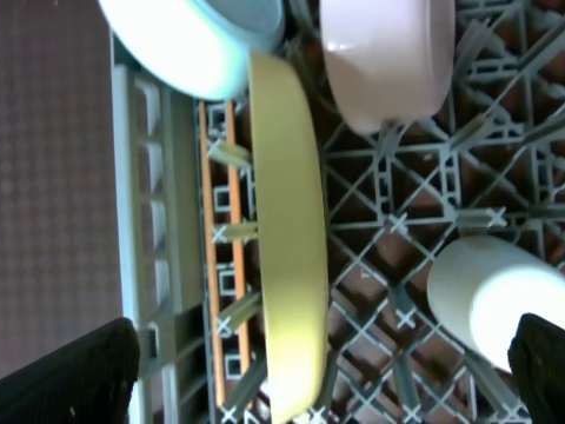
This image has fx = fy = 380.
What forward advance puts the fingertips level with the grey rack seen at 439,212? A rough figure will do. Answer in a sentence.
The forward distance from the fingertips along the approach axis to the grey rack seen at 439,212 is 20cm.
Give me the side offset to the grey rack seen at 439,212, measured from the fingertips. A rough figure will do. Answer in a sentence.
Compared with the fingertips, the grey rack seen at 439,212 sits off to the side by 9cm right.
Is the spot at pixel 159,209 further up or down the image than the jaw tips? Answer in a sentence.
The spot at pixel 159,209 is further up in the image.
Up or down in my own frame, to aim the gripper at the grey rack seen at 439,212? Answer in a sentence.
To aim directly at the grey rack seen at 439,212, the end effector must shift, in its own frame, down.
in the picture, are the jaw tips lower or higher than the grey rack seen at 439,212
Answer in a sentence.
The jaw tips are lower in the picture.
